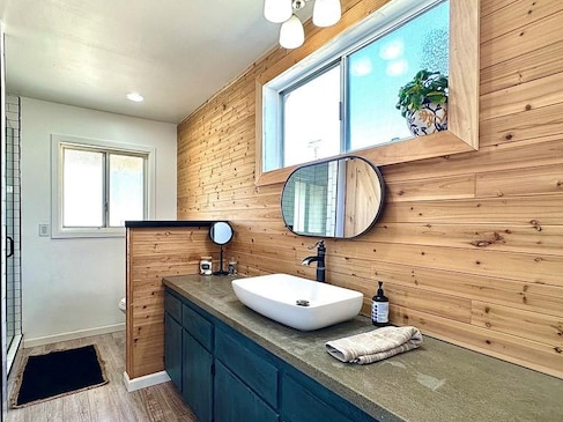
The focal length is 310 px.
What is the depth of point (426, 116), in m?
1.244
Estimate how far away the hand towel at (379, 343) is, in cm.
103.2
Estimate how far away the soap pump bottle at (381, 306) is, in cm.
132.8
